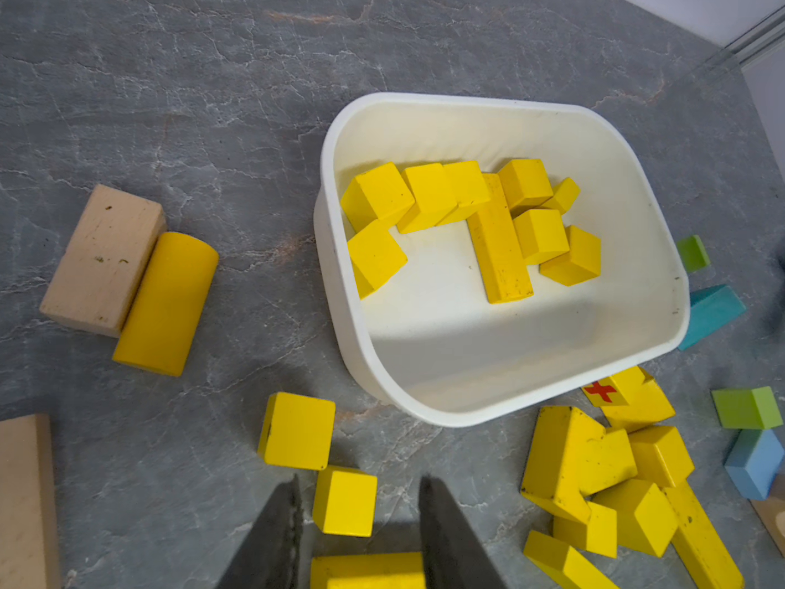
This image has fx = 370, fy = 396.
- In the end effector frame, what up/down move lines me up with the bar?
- down by 9.9 centimetres
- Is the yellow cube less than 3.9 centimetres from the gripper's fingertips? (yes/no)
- no
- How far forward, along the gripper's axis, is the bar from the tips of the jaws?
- 3.2 centimetres
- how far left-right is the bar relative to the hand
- right by 0.7 centimetres
